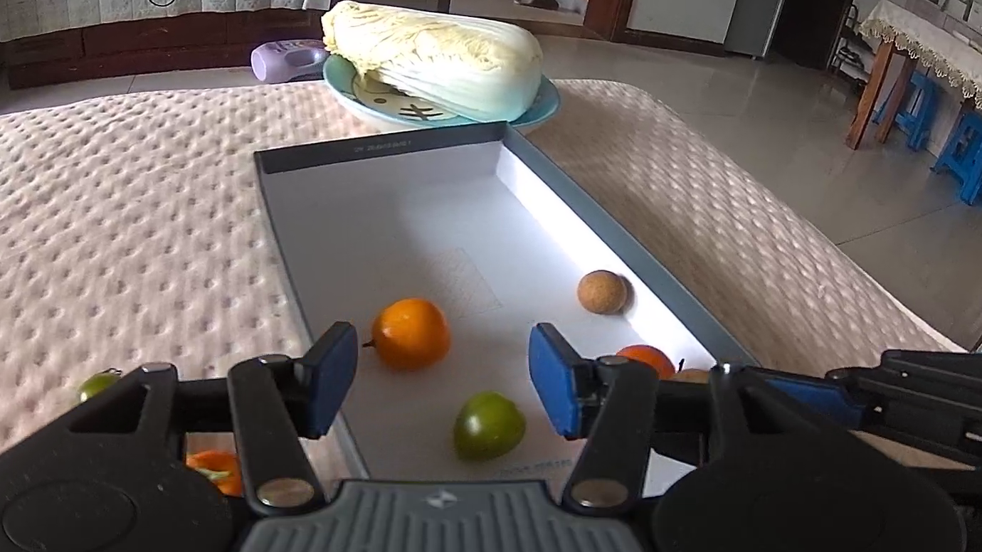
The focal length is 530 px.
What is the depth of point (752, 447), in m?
0.060
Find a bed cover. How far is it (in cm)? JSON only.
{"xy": [48, 247], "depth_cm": 25.2}
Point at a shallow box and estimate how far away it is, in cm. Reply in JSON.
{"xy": [463, 218], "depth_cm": 32.7}
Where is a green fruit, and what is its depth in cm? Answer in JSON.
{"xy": [490, 424], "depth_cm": 18.7}
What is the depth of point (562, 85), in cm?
55.3
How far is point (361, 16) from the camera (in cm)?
42.8
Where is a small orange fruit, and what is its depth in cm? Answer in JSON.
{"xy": [411, 331], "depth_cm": 21.5}
